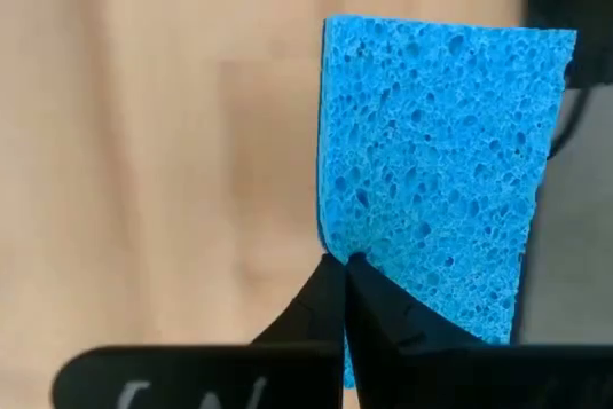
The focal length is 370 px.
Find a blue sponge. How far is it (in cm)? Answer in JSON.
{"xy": [441, 92], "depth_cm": 9.9}
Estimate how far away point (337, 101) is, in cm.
9.7
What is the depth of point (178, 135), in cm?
17.3
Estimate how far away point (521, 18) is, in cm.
18.6
